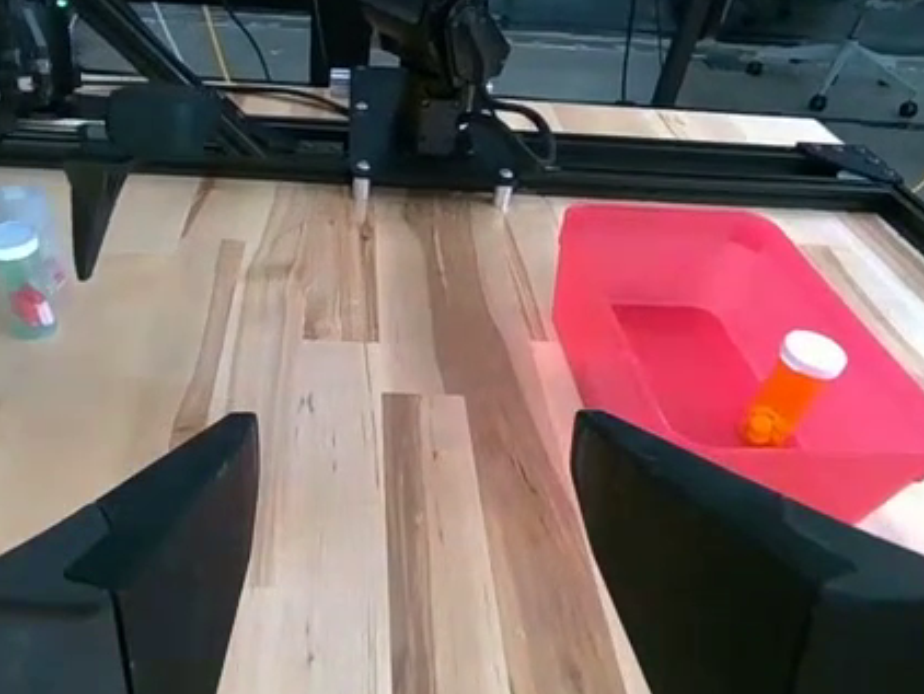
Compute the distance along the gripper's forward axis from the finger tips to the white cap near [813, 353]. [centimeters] 20.3
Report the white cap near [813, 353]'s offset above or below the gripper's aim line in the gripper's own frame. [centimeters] down 7.3
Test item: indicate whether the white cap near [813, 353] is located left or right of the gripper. right
